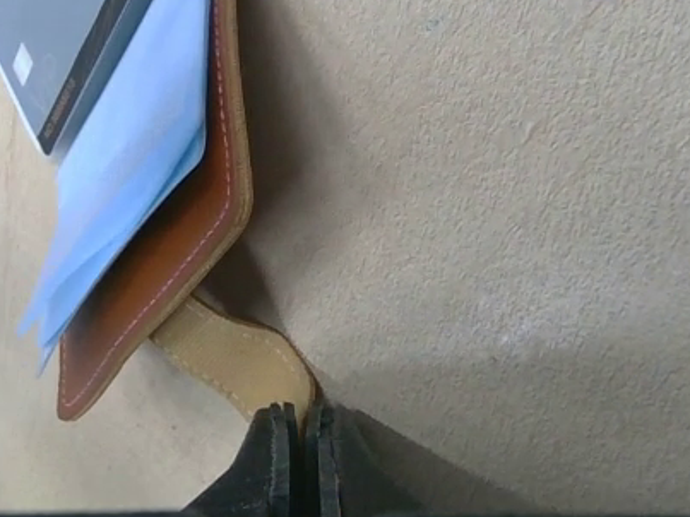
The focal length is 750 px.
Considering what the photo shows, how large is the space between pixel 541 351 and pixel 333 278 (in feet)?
0.158

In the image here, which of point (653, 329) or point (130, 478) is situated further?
point (130, 478)

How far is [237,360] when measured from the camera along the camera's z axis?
0.168 meters

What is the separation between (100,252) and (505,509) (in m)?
0.101

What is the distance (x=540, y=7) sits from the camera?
115 millimetres

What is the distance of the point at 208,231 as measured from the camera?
145mm

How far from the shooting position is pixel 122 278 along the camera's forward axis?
0.170m

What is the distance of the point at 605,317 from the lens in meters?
0.112

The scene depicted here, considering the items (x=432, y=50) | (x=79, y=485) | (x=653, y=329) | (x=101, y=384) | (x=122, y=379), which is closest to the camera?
(x=653, y=329)

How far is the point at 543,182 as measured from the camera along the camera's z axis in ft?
0.385

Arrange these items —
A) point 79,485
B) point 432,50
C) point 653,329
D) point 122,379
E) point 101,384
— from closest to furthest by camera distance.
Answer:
point 653,329 → point 432,50 → point 101,384 → point 122,379 → point 79,485

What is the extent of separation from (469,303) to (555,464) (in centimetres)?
3.0

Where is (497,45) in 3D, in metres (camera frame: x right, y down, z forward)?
(0.024, -0.034, 0.121)

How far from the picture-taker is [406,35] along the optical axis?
13.4 centimetres

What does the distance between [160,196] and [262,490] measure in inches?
3.14

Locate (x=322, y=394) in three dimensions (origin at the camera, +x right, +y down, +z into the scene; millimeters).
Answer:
(-5, 29, 158)

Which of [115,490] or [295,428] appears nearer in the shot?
[295,428]

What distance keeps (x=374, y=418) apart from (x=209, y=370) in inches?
1.76

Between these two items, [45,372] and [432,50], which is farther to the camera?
[45,372]

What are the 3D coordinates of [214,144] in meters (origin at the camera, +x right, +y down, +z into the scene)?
(-0.026, -0.023, 0.148)

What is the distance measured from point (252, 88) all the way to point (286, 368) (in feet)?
0.205

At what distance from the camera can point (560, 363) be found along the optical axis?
118mm

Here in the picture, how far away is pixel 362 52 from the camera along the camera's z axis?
141 millimetres
